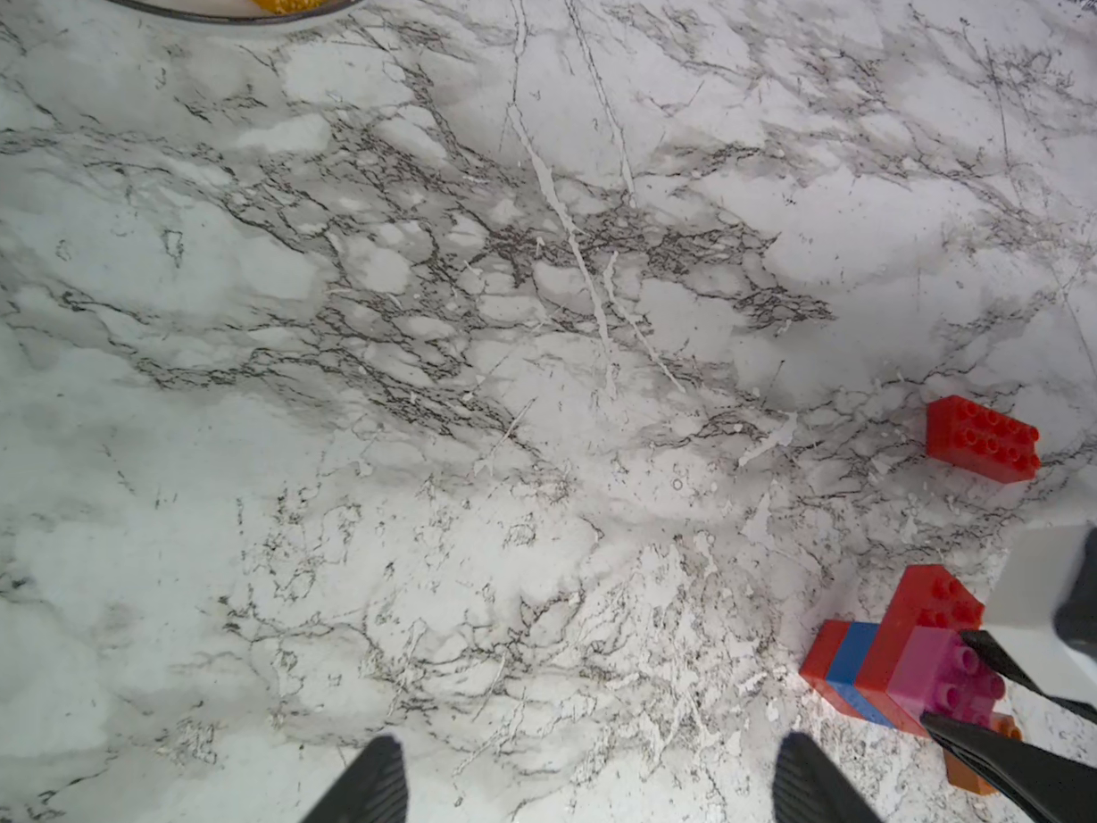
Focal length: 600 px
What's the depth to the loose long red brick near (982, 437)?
0.341 metres

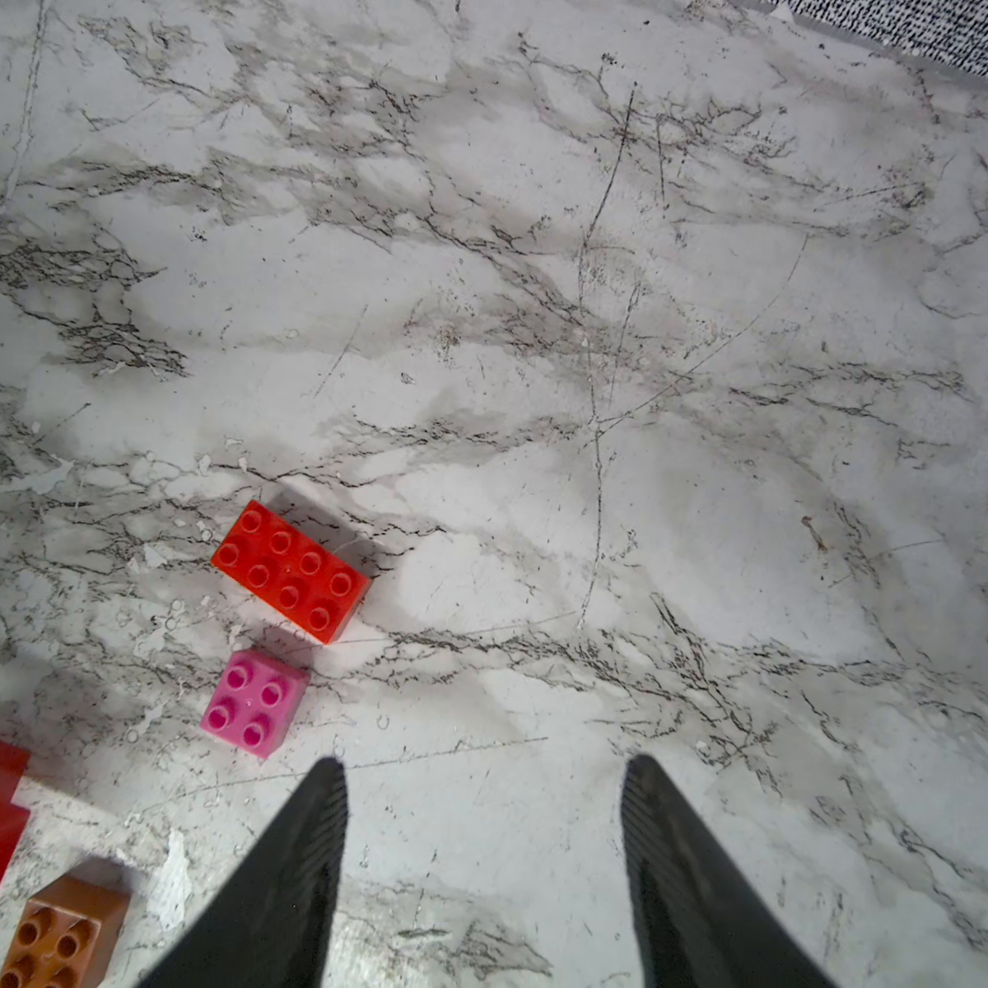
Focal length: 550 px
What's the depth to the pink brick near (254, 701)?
0.235 metres

